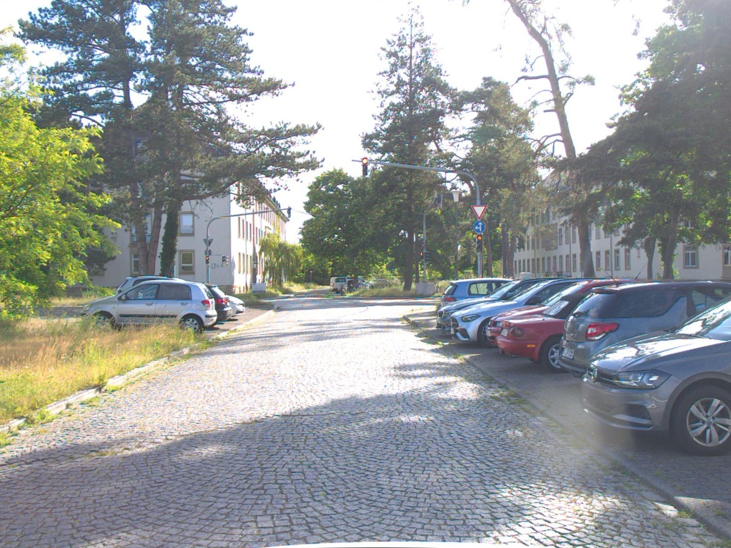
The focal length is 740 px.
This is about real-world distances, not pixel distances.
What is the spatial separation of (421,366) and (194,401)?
4710 mm

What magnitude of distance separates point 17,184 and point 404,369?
12.7 meters

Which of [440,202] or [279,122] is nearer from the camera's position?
[279,122]

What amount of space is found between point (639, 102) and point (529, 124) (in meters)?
17.6

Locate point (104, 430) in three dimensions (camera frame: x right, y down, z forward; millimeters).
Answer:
(-2784, 1600, 7929)

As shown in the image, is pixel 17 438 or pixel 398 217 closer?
pixel 17 438

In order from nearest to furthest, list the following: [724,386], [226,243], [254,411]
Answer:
[724,386], [254,411], [226,243]

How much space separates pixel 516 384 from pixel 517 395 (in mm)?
774

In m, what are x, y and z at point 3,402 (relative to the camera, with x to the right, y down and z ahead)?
(-4.11, 1.39, 8.42)

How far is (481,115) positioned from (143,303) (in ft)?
148

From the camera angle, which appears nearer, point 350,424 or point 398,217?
point 350,424

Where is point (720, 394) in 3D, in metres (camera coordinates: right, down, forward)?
(3.14, 1.02, 6.49)

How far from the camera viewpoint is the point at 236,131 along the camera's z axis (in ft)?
148

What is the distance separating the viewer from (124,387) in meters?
11.3

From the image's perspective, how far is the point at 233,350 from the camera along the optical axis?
1690 centimetres

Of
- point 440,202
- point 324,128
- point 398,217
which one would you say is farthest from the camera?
point 398,217

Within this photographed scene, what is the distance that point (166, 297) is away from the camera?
69.2ft

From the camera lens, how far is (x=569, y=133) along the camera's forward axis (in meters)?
40.3

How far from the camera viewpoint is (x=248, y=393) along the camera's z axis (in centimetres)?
1012

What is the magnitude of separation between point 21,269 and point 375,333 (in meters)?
9.42

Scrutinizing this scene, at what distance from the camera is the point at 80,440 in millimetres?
7475

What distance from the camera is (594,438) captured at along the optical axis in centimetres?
737

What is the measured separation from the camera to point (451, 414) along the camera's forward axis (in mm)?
8500
